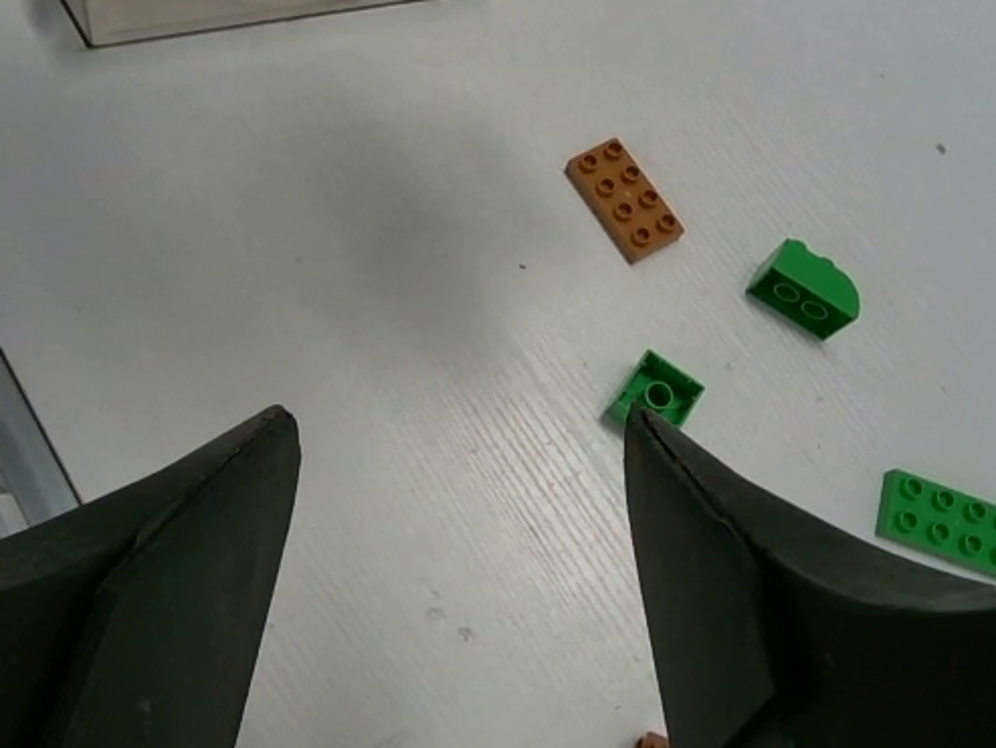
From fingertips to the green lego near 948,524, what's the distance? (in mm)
318
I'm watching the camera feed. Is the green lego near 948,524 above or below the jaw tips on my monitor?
below
